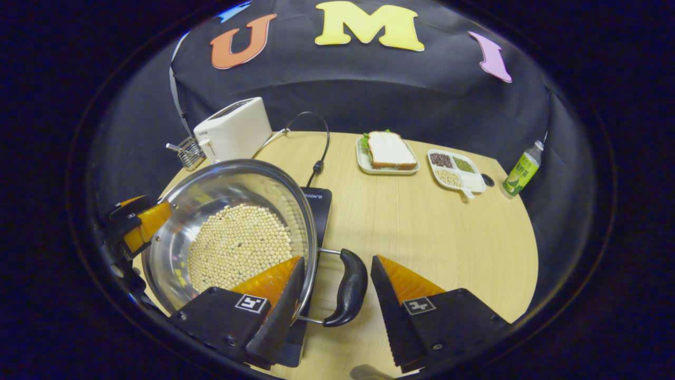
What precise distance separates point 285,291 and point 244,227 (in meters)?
0.173

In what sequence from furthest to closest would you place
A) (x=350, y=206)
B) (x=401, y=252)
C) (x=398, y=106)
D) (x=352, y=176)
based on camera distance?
(x=398, y=106) > (x=352, y=176) > (x=350, y=206) > (x=401, y=252)

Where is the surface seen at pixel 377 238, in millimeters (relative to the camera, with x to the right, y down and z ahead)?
(65, 86, 274)

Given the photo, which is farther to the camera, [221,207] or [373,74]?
[373,74]

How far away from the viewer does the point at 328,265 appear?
24.4 cm

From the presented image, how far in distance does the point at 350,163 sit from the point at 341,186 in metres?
0.086

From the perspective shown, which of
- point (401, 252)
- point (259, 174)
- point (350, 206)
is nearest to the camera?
point (259, 174)

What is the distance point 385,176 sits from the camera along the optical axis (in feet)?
1.241

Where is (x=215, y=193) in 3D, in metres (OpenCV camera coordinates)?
(-0.208, 0.000, 0.232)

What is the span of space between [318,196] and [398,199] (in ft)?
0.547

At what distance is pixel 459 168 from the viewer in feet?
1.228

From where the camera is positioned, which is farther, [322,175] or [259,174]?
[322,175]

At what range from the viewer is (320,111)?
1.848 ft

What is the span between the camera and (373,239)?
27.2 centimetres

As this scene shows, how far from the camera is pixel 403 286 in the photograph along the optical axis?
9.0cm

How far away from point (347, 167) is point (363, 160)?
43 mm

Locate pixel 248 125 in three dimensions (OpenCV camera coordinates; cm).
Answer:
(-24.4, -21.0, 37.6)

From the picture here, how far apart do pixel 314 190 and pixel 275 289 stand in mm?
202

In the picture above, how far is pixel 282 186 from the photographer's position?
19.4 cm

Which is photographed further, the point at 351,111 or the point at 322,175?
the point at 351,111

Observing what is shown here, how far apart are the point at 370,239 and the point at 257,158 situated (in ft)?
1.281

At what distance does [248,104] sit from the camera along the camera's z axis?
35.9 cm

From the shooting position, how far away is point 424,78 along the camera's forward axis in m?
0.387
